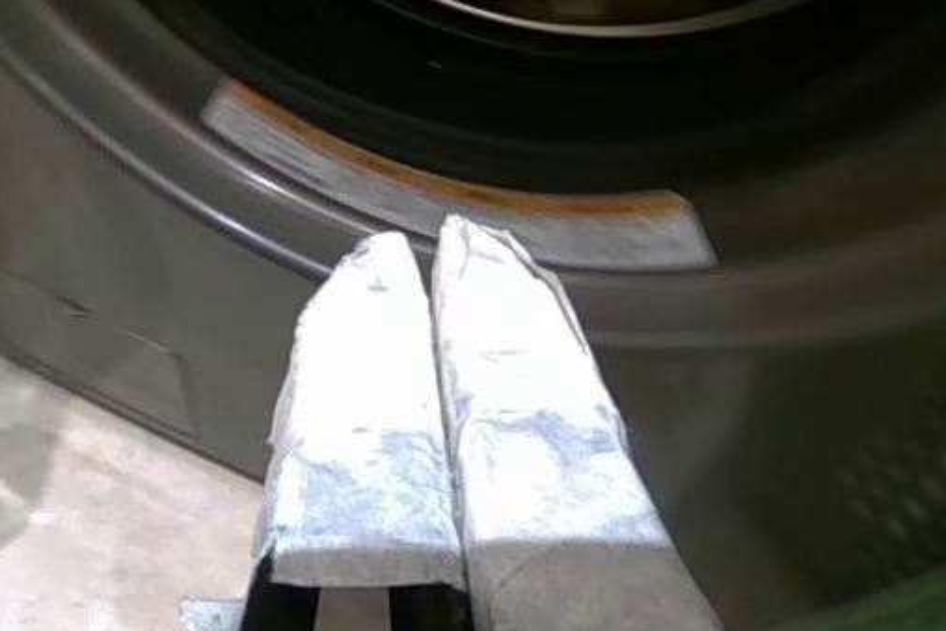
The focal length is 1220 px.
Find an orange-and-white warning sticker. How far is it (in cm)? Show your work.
Pixel: (583, 229)
Edge pixels: (209, 127), (716, 256)
Size in the image = sqrt((716 - 209)^2 + (256 - 127)^2) = 523 px
Real size ≈ 24.2 cm
Depth = focal length * real size / size in the image = 1220 * 24.2 / 523 = 56.5 cm
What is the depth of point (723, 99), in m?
0.474
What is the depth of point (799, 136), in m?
0.450
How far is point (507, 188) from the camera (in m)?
0.538
